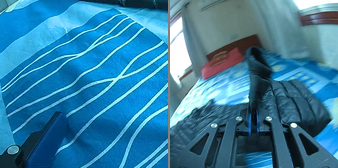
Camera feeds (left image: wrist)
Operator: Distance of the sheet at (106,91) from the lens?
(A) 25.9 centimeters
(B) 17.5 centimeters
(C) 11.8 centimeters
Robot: C
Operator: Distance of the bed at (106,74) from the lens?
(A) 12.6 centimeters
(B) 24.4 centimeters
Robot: A
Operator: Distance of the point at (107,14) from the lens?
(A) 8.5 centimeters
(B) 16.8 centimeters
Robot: B
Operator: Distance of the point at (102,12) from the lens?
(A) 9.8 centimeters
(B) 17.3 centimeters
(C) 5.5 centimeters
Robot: B
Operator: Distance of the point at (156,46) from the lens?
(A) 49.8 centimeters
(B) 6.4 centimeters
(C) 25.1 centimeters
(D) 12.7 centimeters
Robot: D
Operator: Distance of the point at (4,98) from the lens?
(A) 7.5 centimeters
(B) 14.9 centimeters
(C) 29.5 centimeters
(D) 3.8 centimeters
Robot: B
